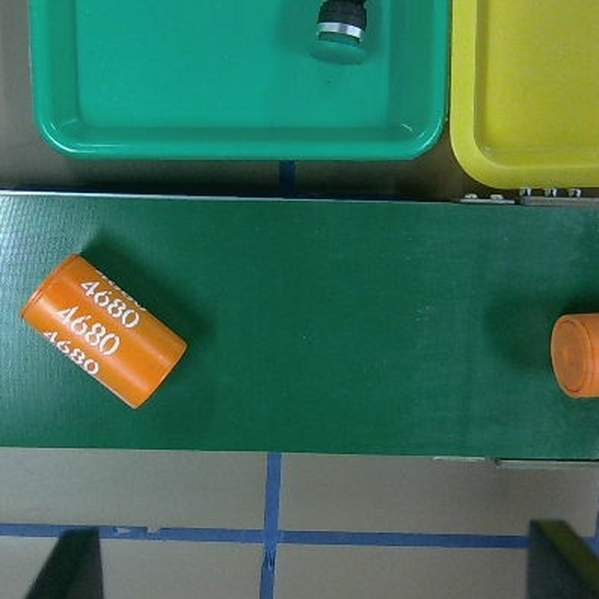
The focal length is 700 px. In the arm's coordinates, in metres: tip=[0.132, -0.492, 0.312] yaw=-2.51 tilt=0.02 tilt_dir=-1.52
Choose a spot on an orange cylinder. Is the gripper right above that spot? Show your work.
Orange cylinder: at (79, 310)
Where the gripper would land: (275, 347)
Offset right in the picture ~ -0.107 m
Offset up in the picture ~ 0.028 m
Picture right, in the arm's axes = (cos(yaw), sin(yaw)) = (cos(-2.51), sin(-2.51)) = (-0.807, -0.590)
Picture up, in the arm's axes = (-sin(yaw), cos(yaw)) = (0.590, -0.807)
Move = offset right * picture right + offset up * picture up = -0.107 * (-0.807, -0.590) + 0.028 * (0.590, -0.807) = (0.103, 0.041) m
Target = tip + move = (0.132, -0.492) + (0.103, 0.041) = (0.235, -0.451) m
Distance to move = sqrt(0.103**2 + 0.041**2) = 0.111 m
Lined up (within 0.02 m)? 0.111 >= 0.02, so no
